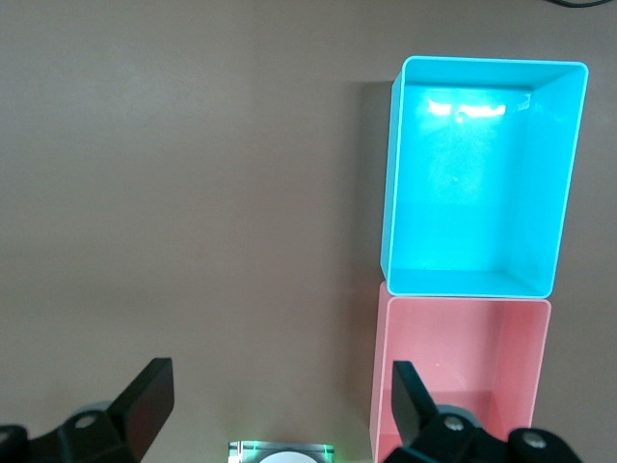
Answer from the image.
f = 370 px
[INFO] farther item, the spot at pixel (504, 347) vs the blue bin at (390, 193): spot at pixel (504, 347)
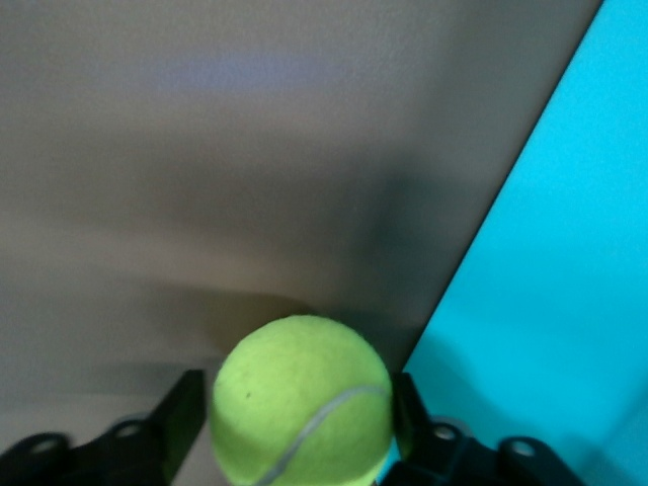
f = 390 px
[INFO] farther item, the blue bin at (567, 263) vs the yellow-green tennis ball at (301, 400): blue bin
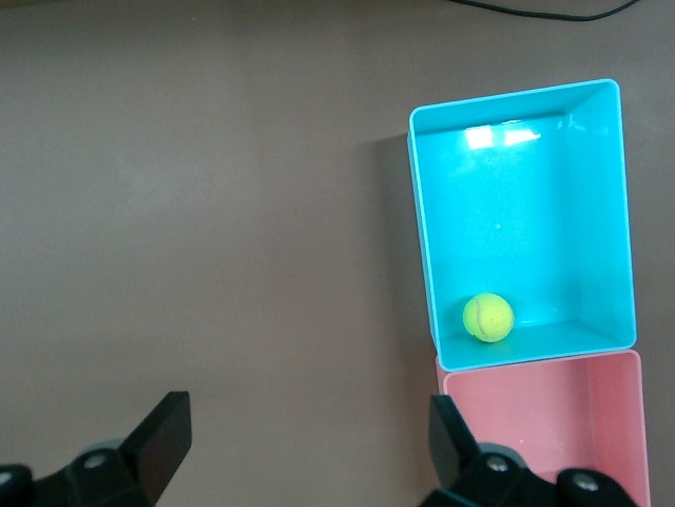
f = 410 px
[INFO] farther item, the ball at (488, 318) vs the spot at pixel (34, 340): spot at pixel (34, 340)
